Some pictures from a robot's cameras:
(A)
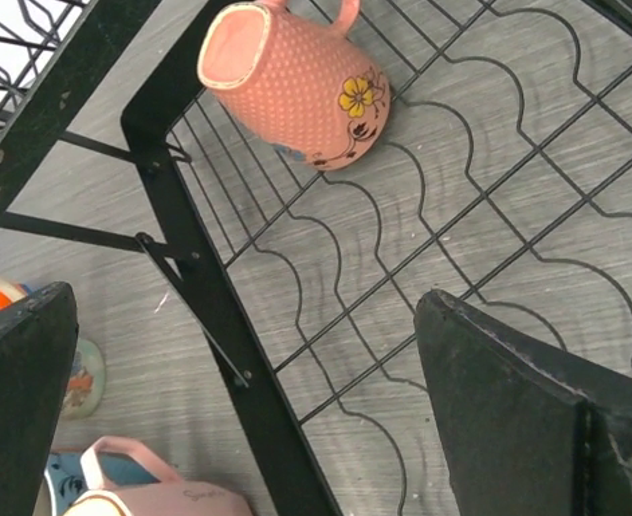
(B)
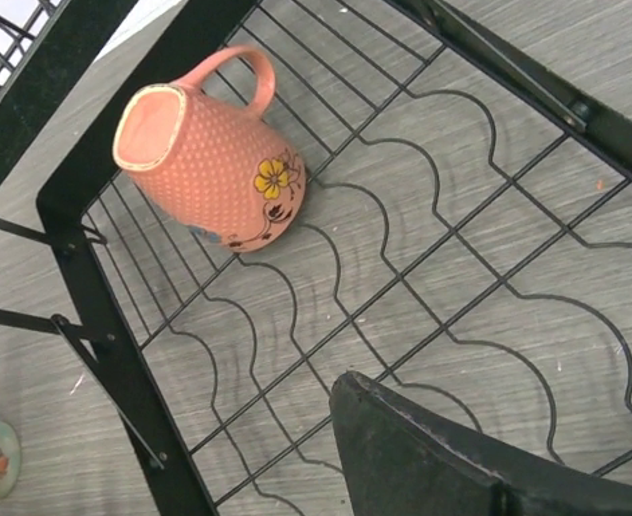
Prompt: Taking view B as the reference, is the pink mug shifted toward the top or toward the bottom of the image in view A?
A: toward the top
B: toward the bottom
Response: A

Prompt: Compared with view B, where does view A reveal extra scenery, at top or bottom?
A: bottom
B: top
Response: A

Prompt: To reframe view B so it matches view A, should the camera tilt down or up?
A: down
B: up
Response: A

